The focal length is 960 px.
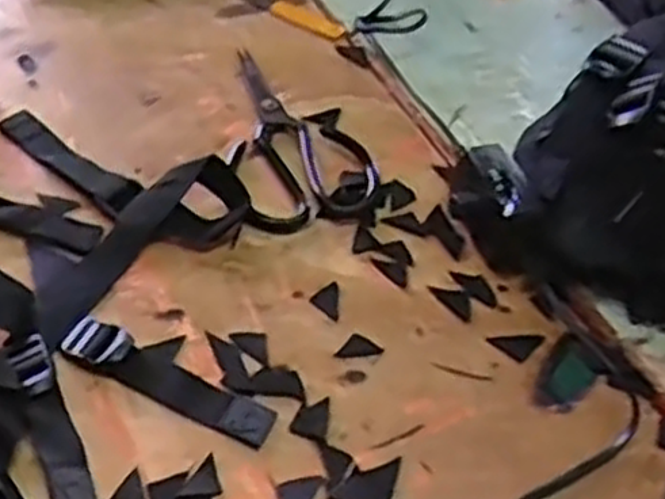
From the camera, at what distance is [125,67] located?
715 mm

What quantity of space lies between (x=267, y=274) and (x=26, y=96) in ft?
0.764

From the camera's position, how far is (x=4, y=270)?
571 mm

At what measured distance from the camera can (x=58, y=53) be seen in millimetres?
708

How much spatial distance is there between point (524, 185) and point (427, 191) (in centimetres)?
8.1

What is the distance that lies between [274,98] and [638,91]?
0.806 feet

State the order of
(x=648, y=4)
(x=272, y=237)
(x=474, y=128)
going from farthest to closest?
(x=648, y=4) > (x=474, y=128) > (x=272, y=237)

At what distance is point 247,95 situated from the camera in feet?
2.293

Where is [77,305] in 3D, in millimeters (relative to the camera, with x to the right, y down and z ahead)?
(-150, 33, 556)

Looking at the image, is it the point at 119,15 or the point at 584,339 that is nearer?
the point at 584,339

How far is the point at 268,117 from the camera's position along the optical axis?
689 millimetres

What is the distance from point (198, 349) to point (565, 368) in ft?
0.720

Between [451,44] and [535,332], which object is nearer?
[535,332]

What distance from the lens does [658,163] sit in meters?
0.591

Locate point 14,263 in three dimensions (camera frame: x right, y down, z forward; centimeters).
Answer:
(-19.6, 0.9, 57.6)

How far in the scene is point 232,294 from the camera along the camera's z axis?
585 millimetres

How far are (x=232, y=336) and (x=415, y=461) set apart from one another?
12.8 centimetres

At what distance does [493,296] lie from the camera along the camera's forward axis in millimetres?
612

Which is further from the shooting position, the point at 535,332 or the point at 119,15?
the point at 119,15

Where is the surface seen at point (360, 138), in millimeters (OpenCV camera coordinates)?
(19, -77, 678)

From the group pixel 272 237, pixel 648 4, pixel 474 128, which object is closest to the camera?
pixel 272 237

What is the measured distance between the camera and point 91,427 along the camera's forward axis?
51.4 centimetres
